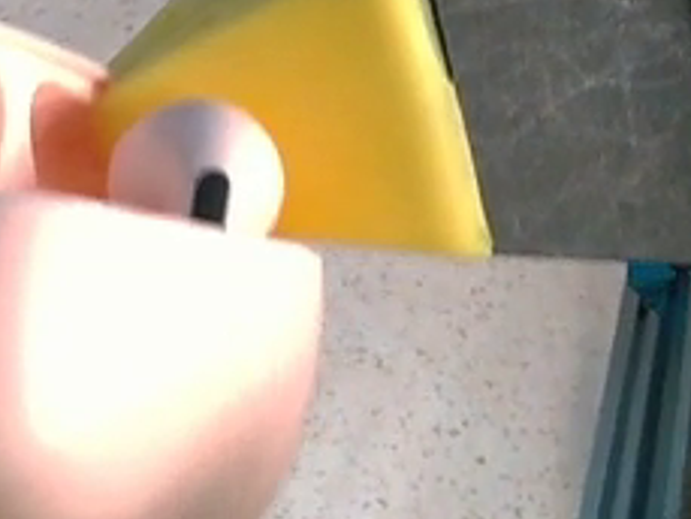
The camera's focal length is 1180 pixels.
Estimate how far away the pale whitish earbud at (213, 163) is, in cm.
11.1
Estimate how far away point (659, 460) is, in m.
0.55
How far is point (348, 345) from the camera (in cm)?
45.2
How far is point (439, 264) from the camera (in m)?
0.53
